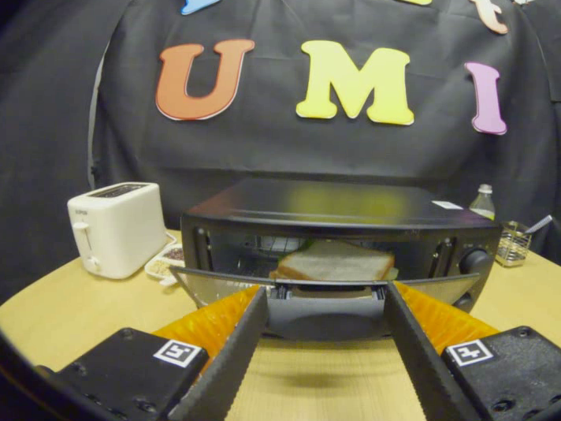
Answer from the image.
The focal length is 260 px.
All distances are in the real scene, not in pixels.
1. Compute the norm of the vector from the spot at pixel (x=380, y=365) to the spot at pixel (x=233, y=335). Answer in a sentence.
The distance from the spot at pixel (x=380, y=365) to the spot at pixel (x=233, y=335) is 242mm.
2. For this image, determine the depth of the spot at pixel (x=420, y=344). Answer in a sentence.
From the viewpoint of this photo, the spot at pixel (x=420, y=344) is 77mm away.
3. Roughly how far is the spot at pixel (x=239, y=118) from the spot at pixel (x=440, y=40) in the actual scene? Answer in a sentence.
The spot at pixel (x=239, y=118) and the spot at pixel (x=440, y=40) are 772mm apart.
4. Depth to the spot at pixel (x=440, y=40), please. Answer in a sentence.
Looking through the camera, the spot at pixel (x=440, y=40) is about 583mm away.
5. In this picture, how far from the camera is the spot at pixel (x=380, y=365)? Answer in a sentence.
From the viewpoint of this photo, the spot at pixel (x=380, y=365) is 237mm away.
6. Give the depth of the spot at pixel (x=239, y=118) relative to the camera. Answer in a sentence.
Measured from the camera, the spot at pixel (x=239, y=118) is 659mm away.
